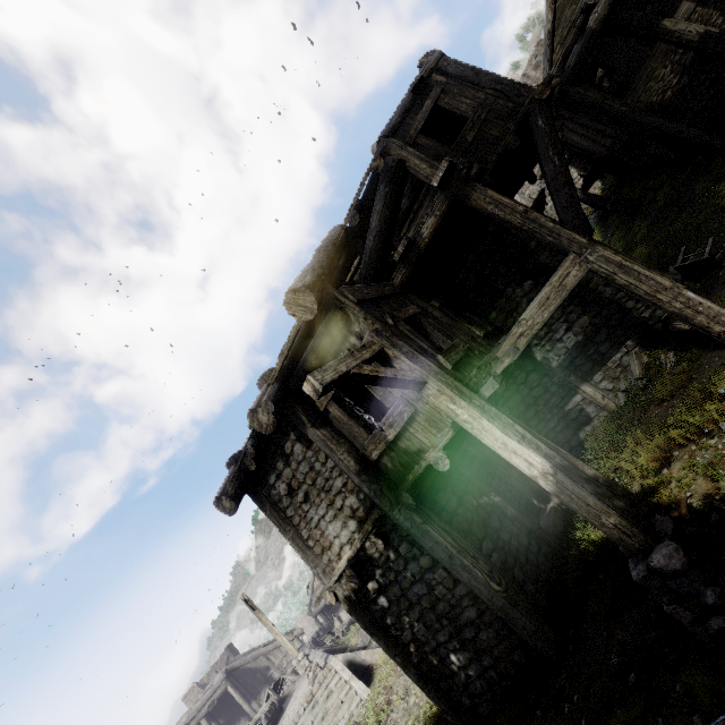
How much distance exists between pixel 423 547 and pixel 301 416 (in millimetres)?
3082

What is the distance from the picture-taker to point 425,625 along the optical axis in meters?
6.41

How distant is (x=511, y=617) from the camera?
5.38 metres

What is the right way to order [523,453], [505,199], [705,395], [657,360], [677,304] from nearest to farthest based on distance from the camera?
1. [523,453]
2. [705,395]
3. [677,304]
4. [505,199]
5. [657,360]

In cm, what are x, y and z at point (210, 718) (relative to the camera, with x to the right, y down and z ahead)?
(-1147, 2681, 2728)

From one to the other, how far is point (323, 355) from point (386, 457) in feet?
6.89

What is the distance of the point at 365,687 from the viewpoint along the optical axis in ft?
45.9

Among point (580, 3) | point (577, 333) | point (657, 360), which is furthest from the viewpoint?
point (580, 3)

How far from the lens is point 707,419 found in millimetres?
4914

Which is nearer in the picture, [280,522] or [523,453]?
[523,453]

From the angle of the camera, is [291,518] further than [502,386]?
Yes

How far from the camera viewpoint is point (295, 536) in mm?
7641

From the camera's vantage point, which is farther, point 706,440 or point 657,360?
point 657,360

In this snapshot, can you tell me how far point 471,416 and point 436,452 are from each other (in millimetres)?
1748

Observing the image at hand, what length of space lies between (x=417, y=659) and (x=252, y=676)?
3162cm

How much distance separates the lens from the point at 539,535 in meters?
6.95

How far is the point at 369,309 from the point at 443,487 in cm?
364

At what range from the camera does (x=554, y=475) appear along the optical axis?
3.75 meters

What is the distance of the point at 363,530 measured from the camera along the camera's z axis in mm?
6617

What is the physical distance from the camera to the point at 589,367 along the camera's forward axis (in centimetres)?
854

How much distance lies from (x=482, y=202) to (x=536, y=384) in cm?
481

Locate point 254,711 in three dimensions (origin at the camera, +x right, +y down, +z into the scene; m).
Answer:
(-7.89, 25.49, 26.44)

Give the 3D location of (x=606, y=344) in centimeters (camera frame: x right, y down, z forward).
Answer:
(557, -40, 827)
